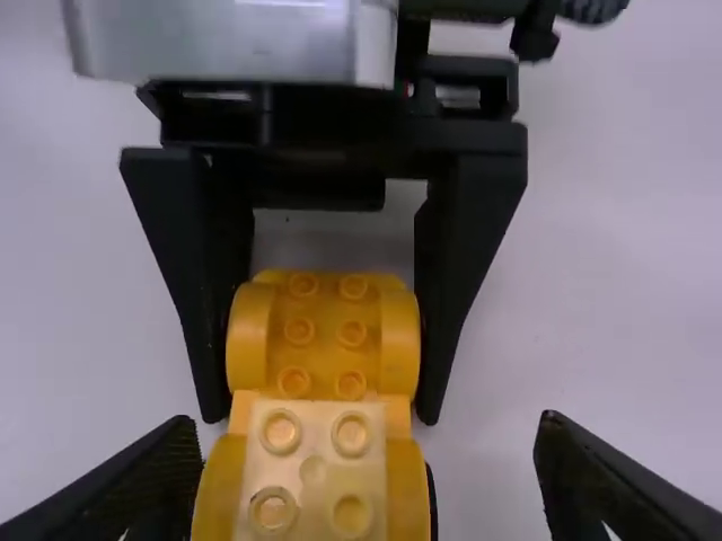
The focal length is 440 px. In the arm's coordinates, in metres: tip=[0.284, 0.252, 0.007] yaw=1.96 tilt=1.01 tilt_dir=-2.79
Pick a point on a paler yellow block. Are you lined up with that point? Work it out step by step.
Paler yellow block: at (317, 461)
Spot straight below the gripper: (364, 440)
Gap right in the image ≈ -0.010 m
Gap up in the image ≈ -0.004 m
Image right, in the arm's axes = (cos(yaw), sin(yaw)) = (cos(1.96), sin(1.96)) = (-0.379, 0.925)
Image up, in the arm's axes = (-sin(yaw), cos(yaw)) = (-0.925, -0.379)
Move = gap right × image right + gap up × image up = -0.010 × (-0.379, 0.925) + (-0.004) × (-0.925, -0.379) = (0.007, -0.008) m
Target = tip + move = (0.284, 0.252) + (0.007, -0.008) = (0.291, 0.244) m
Length of the move = √(0.007² + (-0.008)²) = 0.011 m
Lined up (within 0.02 m)? 0.011 < 0.02, so yes
